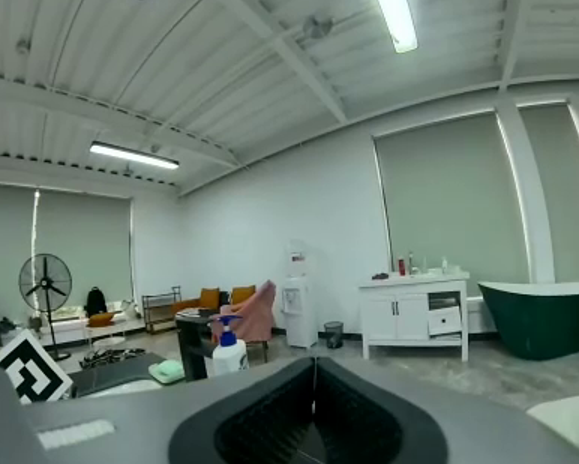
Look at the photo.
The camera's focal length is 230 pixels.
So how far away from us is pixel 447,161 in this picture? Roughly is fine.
Depth: 2.11m.

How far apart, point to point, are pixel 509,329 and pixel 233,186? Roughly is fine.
roughly 4.01m

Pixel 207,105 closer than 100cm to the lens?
no

